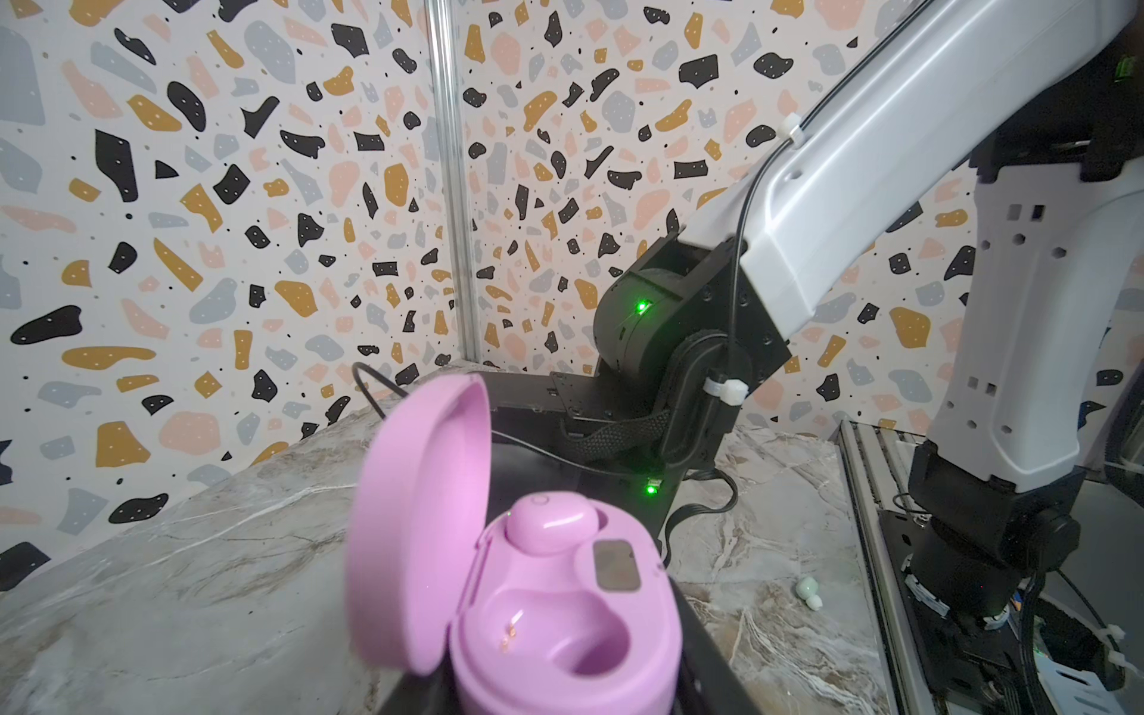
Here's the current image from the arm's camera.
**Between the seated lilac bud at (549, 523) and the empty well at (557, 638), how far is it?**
2.1 centimetres

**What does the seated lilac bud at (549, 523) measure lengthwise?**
2.0 centimetres

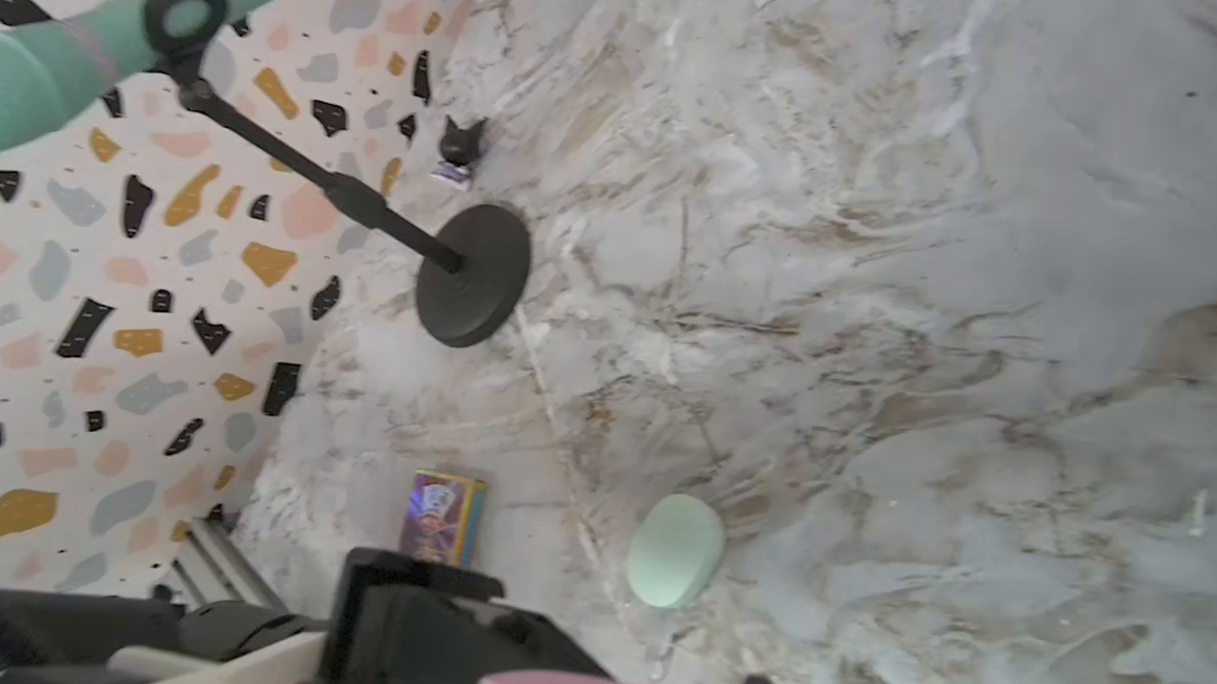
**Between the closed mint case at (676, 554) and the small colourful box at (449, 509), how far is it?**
17.7 centimetres

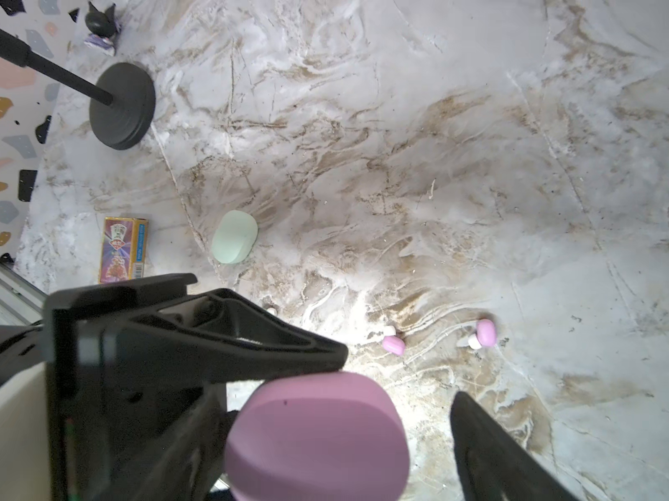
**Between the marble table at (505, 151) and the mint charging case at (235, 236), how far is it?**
28.3 centimetres

